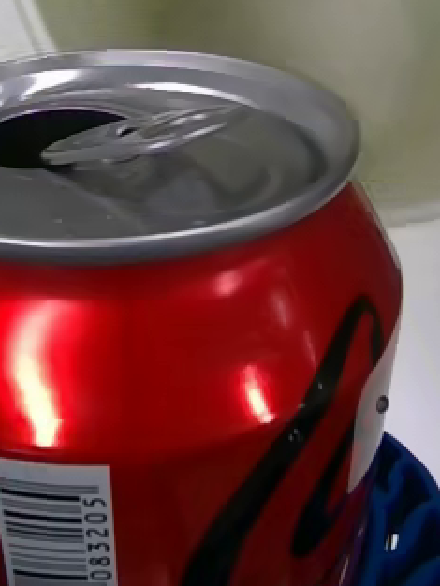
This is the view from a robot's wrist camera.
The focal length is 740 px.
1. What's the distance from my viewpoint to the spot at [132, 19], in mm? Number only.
347
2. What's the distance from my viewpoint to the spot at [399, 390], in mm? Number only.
480
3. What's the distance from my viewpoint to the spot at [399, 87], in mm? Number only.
412
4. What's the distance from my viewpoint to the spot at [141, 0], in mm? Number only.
356
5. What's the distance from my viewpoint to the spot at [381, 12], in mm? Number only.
409
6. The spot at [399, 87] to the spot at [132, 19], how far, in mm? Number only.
157
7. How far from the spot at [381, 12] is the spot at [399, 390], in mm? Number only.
227
